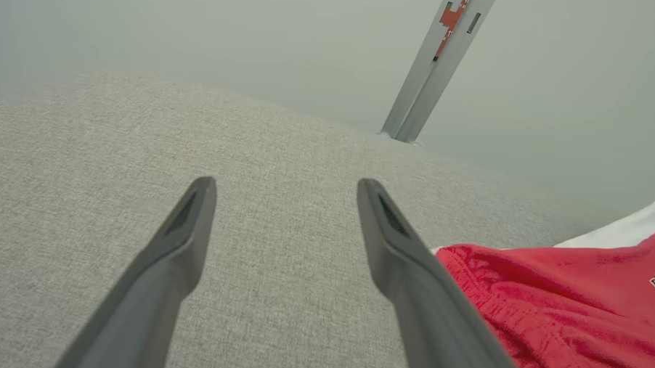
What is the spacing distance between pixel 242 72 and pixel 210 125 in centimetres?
40.9

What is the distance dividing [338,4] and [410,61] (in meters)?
0.169

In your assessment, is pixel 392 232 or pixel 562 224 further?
pixel 562 224

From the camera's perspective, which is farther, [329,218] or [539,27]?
[539,27]

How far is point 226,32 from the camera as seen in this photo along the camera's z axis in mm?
642

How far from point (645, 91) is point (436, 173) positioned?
0.586m

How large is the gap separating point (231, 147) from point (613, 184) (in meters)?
0.856

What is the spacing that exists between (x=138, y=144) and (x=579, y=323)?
31.0 centimetres

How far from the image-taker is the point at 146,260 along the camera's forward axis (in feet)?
0.234

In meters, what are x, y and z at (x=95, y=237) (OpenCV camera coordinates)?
(-0.134, 0.032, 0.190)

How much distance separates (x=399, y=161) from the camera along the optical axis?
379 mm

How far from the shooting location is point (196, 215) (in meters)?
0.085

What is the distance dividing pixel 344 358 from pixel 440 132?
0.643 m

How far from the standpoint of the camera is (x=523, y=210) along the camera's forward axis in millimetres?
379

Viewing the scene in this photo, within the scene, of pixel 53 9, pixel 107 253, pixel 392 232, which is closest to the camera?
pixel 392 232

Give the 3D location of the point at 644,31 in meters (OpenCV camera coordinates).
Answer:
(0.532, -0.257, 0.642)

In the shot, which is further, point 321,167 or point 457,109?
point 457,109

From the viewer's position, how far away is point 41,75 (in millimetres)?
327

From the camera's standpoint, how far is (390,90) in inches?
27.90

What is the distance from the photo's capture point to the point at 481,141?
0.767 m

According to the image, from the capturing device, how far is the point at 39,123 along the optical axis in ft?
0.827

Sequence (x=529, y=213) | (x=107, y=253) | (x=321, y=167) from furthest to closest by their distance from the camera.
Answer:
(x=529, y=213)
(x=321, y=167)
(x=107, y=253)

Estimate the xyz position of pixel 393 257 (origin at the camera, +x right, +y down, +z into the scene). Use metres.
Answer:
(0.014, 0.016, 0.083)
